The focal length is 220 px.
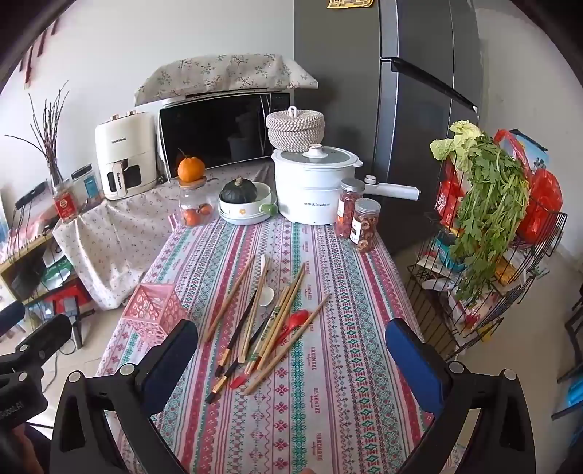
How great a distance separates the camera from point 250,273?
467 mm

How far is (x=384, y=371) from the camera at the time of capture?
28.5 centimetres

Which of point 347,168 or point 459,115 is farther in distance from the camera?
point 459,115

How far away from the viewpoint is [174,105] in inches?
19.02

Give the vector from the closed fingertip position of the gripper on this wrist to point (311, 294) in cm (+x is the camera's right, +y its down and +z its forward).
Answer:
(3.4, 3.5, 29.6)

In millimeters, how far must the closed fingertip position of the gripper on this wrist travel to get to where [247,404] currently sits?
222

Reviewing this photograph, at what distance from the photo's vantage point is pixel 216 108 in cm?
55.9

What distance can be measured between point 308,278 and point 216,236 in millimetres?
280

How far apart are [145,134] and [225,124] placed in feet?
0.928

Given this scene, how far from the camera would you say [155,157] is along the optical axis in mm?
635

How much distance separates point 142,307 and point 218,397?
0.612 ft

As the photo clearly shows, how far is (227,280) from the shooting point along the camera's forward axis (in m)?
0.450

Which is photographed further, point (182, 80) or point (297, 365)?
point (182, 80)

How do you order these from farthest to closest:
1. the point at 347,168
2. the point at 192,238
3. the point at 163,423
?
the point at 192,238
the point at 347,168
the point at 163,423

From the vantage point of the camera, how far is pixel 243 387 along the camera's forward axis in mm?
280

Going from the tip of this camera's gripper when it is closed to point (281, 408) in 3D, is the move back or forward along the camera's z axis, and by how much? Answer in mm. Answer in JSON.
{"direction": "forward", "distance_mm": 126}

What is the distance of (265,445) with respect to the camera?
207 mm

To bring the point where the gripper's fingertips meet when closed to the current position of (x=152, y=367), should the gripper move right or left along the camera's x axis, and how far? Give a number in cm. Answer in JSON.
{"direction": "left", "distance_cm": 5.4}

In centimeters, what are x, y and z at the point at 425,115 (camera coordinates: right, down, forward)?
(46.2, -49.2, 56.9)

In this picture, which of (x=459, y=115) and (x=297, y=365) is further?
(x=459, y=115)

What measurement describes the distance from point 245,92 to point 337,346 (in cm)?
74.2

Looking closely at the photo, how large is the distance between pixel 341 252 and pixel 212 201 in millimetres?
396

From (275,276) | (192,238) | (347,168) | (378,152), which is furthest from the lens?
(378,152)

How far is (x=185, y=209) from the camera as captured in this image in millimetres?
590

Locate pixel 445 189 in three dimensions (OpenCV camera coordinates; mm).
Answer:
(356, -158, 420)

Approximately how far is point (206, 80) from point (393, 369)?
2.684 feet

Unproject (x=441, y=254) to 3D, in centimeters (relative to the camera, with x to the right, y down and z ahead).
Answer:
(36.2, -0.5, 46.2)
